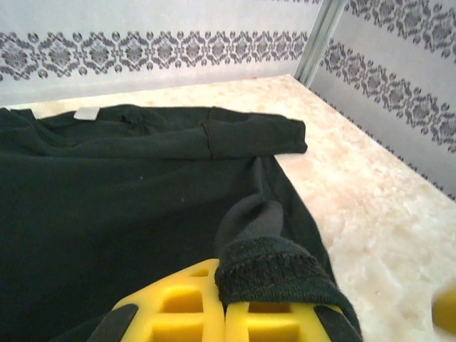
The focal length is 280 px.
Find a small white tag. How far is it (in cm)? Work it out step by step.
Pixel: (86, 113)
Endpoints: (74, 113), (97, 113)
Size in the image = 97 - 74 = 23 px
Actual size ≈ 3.4 cm
Depth = focal length × actual size / size in the image = 280 × 3.4 / 23 = 41.4 cm
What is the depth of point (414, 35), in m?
0.536
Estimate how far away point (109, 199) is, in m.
0.343
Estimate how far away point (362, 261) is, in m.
0.359
